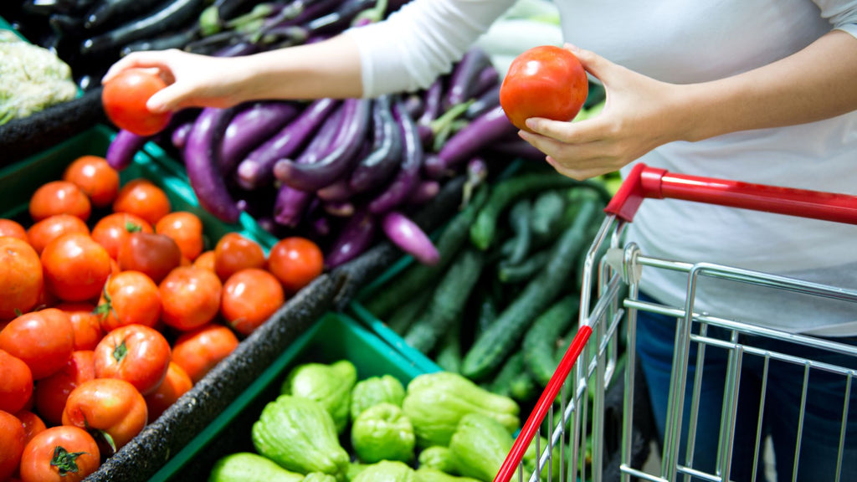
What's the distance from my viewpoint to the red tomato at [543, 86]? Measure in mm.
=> about 775 millimeters
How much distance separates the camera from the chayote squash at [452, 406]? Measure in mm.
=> about 1076 millimeters
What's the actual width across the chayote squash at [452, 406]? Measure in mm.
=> about 80 millimeters
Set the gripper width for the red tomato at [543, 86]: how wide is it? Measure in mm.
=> about 73 millimeters
